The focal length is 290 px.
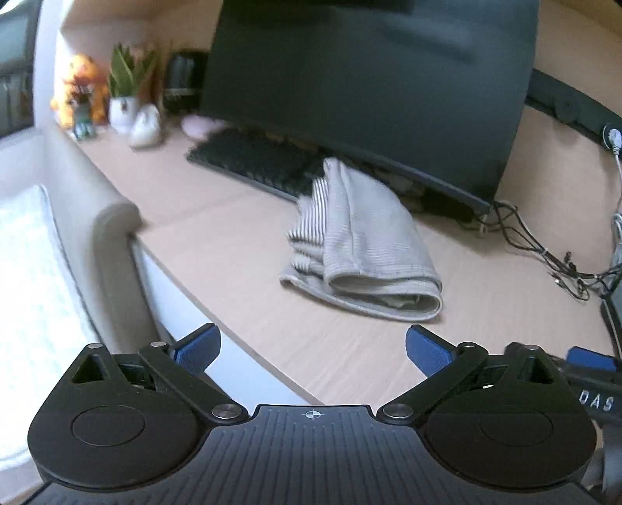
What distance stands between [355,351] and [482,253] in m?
0.332

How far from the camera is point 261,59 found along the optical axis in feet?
1.608

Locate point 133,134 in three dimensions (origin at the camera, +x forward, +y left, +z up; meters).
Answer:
(0.646, 0.484, 0.338)

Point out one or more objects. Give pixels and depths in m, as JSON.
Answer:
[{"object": "keyboard", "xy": [253, 163], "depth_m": 0.525}]

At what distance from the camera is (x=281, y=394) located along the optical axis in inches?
9.36

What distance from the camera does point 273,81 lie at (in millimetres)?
496

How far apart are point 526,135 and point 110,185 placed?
2.508ft

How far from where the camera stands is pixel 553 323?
1.035 ft

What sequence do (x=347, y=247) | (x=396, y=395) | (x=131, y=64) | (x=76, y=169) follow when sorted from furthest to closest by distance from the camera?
1. (x=131, y=64)
2. (x=76, y=169)
3. (x=347, y=247)
4. (x=396, y=395)

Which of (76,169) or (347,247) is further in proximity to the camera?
(76,169)

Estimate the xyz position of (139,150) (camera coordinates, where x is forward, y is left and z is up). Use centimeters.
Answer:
(64.7, 45.5, 28.4)

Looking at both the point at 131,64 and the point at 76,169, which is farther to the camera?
the point at 131,64

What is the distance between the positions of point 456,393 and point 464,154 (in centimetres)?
38.6

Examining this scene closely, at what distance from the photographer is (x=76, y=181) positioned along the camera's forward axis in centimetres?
37.6

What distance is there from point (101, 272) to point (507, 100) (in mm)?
618

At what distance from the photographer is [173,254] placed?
0.333 meters

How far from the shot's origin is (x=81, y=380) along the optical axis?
64 mm

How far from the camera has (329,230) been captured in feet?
0.985
